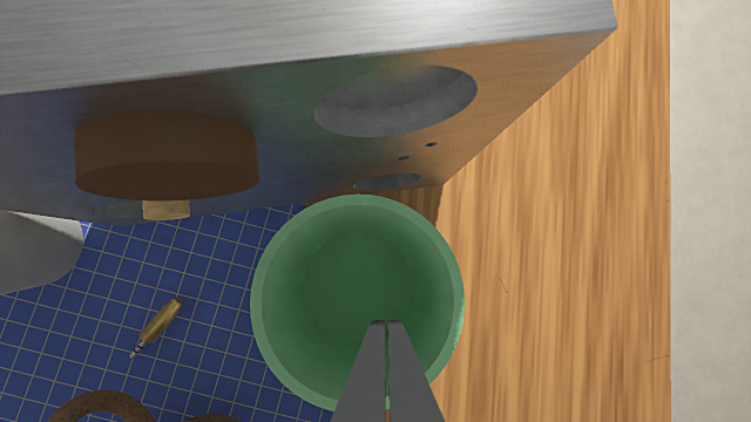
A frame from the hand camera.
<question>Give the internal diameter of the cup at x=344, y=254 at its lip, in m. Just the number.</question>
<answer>0.078</answer>
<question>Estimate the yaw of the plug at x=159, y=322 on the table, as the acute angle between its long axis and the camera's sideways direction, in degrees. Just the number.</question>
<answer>53</answer>
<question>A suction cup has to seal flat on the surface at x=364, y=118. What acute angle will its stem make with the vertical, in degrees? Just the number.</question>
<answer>20</answer>
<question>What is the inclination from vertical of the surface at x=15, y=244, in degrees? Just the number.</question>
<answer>8</answer>
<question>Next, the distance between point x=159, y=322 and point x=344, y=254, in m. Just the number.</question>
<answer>0.119</answer>
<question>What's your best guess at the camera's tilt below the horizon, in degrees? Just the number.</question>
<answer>82</answer>
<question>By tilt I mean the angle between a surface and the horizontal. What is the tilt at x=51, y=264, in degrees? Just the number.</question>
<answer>82</answer>
